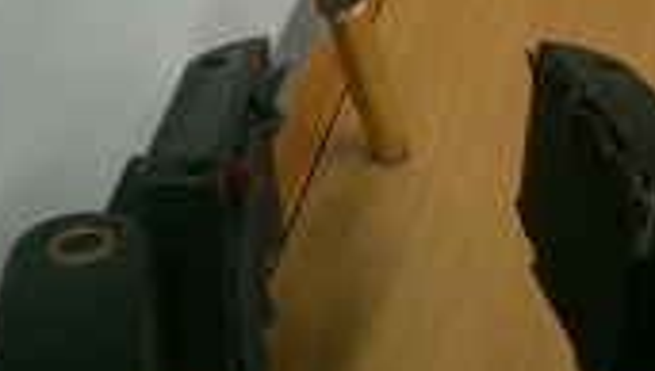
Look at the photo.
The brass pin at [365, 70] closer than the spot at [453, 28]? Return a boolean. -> true
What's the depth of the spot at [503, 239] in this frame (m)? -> 0.147 m
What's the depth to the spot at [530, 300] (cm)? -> 14.3 cm
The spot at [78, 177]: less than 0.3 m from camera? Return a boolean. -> true
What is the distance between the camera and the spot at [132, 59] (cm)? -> 16.7 cm
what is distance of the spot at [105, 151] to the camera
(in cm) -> 16.0 cm
